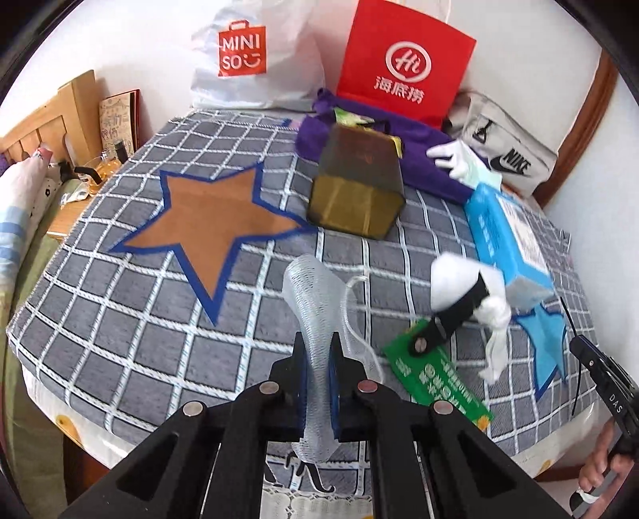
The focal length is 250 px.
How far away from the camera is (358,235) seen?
233 millimetres

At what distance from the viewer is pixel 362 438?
6.3 cm

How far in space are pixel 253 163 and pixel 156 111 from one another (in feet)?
1.807

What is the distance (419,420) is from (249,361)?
4.79 inches

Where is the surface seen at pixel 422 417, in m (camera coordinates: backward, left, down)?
(-0.062, -0.033, 0.044)

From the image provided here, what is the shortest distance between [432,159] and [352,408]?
431mm

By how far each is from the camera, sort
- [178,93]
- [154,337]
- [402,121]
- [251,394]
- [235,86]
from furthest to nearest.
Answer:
[178,93], [402,121], [235,86], [154,337], [251,394]

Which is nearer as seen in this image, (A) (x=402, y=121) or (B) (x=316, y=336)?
(B) (x=316, y=336)

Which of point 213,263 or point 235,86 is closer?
point 213,263

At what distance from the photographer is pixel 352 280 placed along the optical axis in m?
0.203

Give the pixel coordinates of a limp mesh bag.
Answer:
(315,295)

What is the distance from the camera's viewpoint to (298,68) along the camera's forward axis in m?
0.289

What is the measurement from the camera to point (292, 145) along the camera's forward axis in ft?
0.985

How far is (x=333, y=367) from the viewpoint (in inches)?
3.68

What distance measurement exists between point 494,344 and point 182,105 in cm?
80.1

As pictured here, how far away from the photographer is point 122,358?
0.131m

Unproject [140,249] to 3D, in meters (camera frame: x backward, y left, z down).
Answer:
(-0.180, 0.158, -0.025)

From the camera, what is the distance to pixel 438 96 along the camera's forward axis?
333 mm
